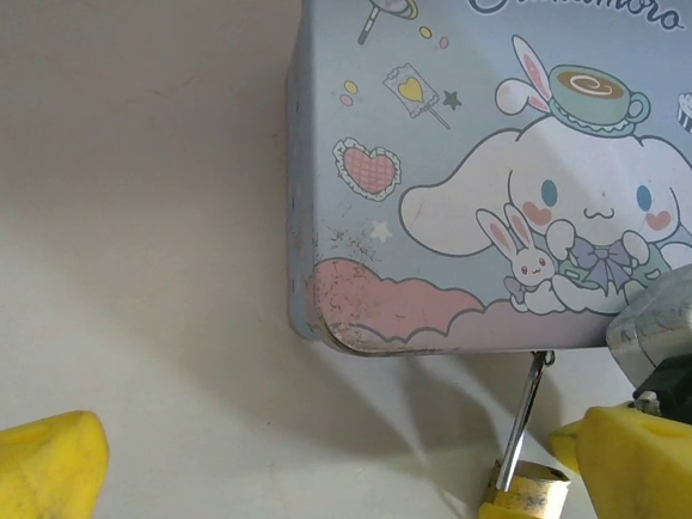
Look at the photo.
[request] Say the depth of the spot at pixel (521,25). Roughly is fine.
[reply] 15cm
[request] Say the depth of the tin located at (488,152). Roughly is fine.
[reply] 14cm
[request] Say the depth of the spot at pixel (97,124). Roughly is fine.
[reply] 18cm
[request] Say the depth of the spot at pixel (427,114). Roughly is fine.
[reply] 14cm
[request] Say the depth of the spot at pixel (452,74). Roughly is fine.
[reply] 14cm
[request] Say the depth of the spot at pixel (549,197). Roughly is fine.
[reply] 14cm
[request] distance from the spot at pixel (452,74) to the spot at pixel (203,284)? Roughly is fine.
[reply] 12cm
